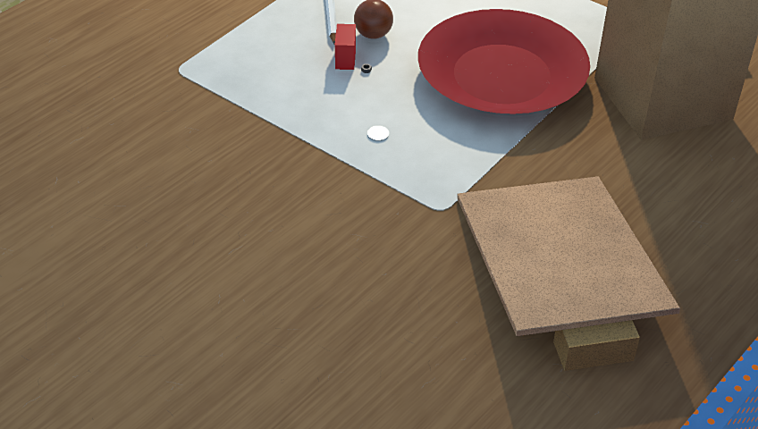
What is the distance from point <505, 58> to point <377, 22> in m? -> 0.141
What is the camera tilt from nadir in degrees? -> 45
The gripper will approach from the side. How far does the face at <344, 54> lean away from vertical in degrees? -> 0
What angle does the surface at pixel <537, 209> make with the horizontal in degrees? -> 9
